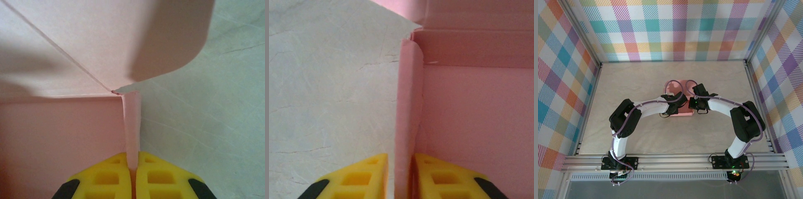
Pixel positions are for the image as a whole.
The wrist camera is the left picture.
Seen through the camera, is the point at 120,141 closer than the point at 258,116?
No

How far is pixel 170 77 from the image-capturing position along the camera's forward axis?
0.369 feet

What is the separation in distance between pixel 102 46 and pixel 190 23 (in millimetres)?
62

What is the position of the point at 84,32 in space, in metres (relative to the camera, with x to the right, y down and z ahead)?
(-0.035, -0.052, 0.124)

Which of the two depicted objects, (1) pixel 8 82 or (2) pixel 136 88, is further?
(1) pixel 8 82

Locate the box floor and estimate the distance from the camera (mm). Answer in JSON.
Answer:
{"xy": [61, 133], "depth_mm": 135}

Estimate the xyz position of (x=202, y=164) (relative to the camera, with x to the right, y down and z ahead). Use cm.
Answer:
(4.8, 4.4, 10.9)

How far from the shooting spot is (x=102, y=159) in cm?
12.9

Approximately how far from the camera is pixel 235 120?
101 millimetres

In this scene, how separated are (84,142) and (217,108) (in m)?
0.101

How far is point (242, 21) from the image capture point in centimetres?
9.7

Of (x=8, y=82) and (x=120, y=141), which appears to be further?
(x=8, y=82)

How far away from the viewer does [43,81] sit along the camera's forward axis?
0.138 metres

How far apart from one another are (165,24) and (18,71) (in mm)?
132

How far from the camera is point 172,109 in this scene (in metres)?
0.113

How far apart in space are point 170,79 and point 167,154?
0.053 m

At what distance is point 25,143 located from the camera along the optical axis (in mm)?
146

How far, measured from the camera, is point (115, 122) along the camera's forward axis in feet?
0.402
